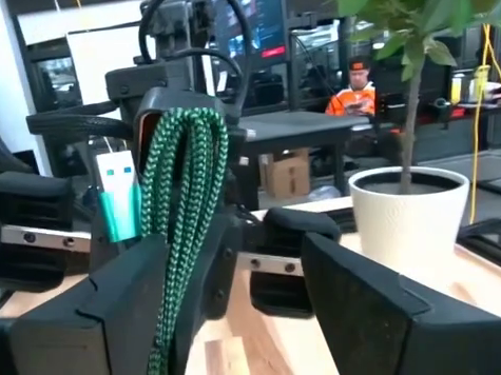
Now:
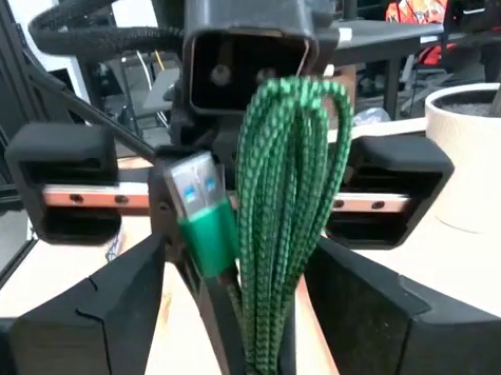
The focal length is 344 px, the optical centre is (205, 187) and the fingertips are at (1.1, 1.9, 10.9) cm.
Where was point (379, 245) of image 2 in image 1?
[299, 313]
